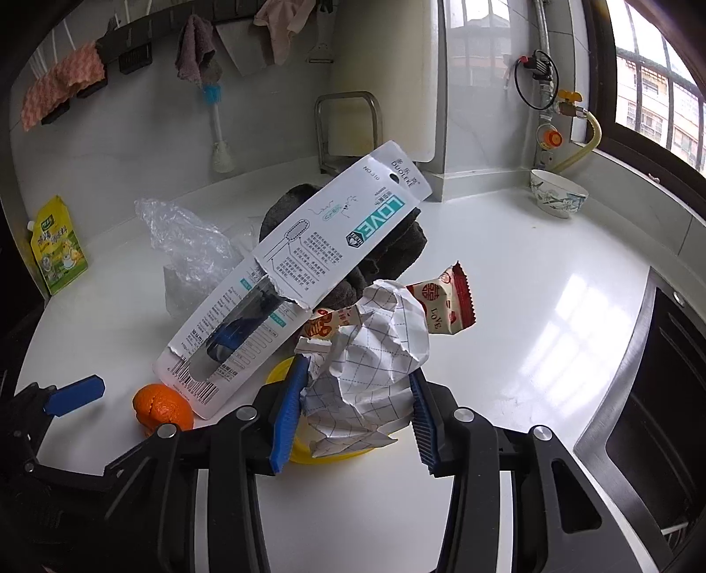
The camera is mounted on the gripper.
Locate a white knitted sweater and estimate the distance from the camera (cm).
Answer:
not in this picture
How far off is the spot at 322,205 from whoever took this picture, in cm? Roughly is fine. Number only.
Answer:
16
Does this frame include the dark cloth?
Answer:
yep
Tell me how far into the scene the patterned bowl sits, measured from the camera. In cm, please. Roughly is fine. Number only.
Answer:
33
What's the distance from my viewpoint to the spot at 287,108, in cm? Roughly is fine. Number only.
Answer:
41
